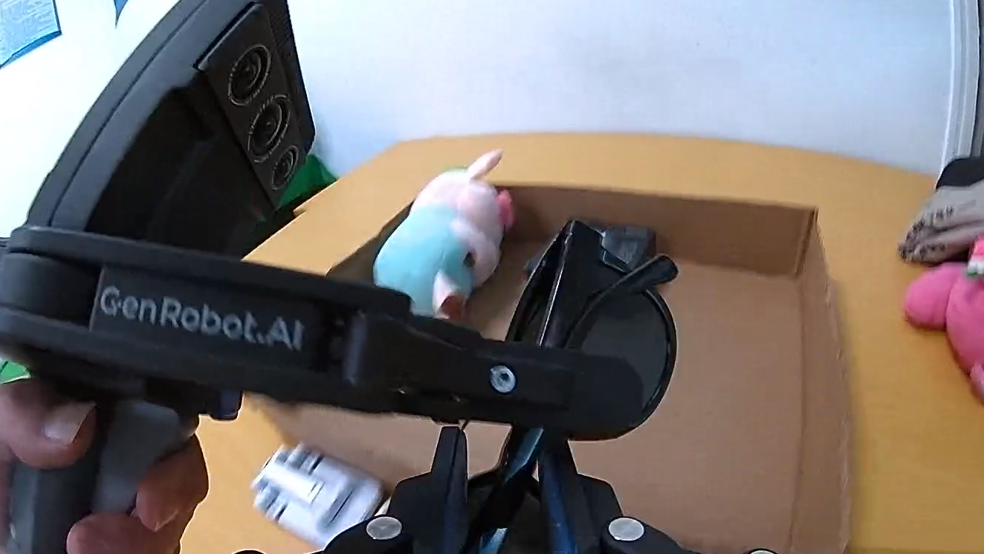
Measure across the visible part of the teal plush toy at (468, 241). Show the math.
True size ≈ 10.5 cm
Edge pixels: (415, 201), (498, 263)
Size in the image = √((498 - 415)² + (263 - 201)²) = 104 px
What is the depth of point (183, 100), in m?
0.07
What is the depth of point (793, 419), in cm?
29.0
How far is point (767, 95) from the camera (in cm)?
68.6
